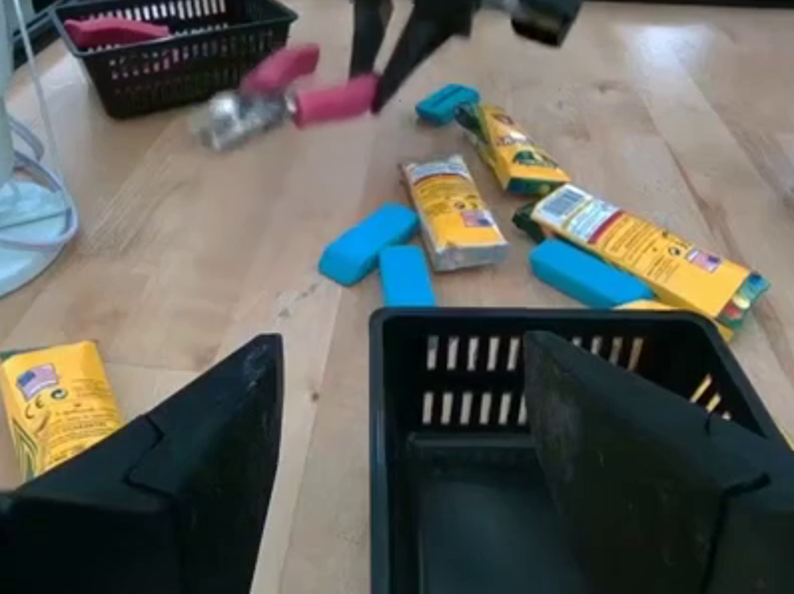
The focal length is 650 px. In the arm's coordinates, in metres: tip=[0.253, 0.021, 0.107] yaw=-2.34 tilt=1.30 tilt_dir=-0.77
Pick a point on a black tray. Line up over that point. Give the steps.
Black tray: pixel (465, 535)
Spot straight below the gripper: (385, 565)
Offset right in the image ≈ 0.031 m
Offset up in the image ≈ 0.040 m
Image right, in the arm's axes = (cos(yaw), sin(yaw)) = (cos(-2.34), sin(-2.34)) = (-0.696, -0.718)
Image up, in the arm's axes = (-sin(yaw), cos(yaw)) = (0.718, -0.696)
Move = offset right × image right + offset up × image up = 0.031 × (-0.696, -0.718) + 0.040 × (0.718, -0.696) = (0.007, -0.050) m
New position = tip + move = (0.253, 0.021) + (0.007, -0.050) = (0.260, -0.029) m
Length of the move = √(0.007² + (-0.050)²) = 0.050 m
Lined up before moving (within 0.02 m)? 0.050 ≥ 0.02, so no
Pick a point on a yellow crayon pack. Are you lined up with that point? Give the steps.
Yellow crayon pack: pixel (697, 282)
Spot straight below the gripper: (385, 565)
Offset right in the image ≈ 0.152 m
Offset up in the image ≈ 0.150 m
Image right, in the arm's axes = (cos(yaw), sin(yaw)) = (cos(-2.34), sin(-2.34)) = (-0.696, -0.718)
Image up, in the arm's axes = (-sin(yaw), cos(yaw)) = (0.718, -0.696)
Move = offset right × image right + offset up × image up = 0.152 × (-0.696, -0.718) + 0.150 × (0.718, -0.696) = (0.002, -0.214) m
New position = tip + move = (0.253, 0.021) + (0.002, -0.214) = (0.255, -0.193) m
Length of the move = √(0.002² + (-0.214)²) = 0.214 m
Lined up (within 0.02 m)? 0.214 ≥ 0.02, so no
